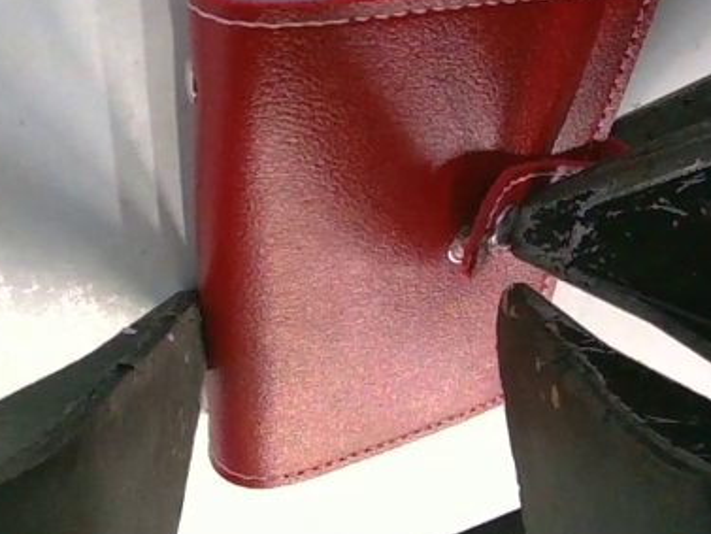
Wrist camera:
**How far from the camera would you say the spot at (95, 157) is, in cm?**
About 12.3 cm

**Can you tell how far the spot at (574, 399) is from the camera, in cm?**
About 9.6 cm

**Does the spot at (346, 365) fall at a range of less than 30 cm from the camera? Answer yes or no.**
Yes

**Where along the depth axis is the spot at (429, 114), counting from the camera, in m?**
About 0.125 m

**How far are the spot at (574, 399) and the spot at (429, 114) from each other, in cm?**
About 5.1 cm

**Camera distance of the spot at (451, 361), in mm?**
About 173 mm

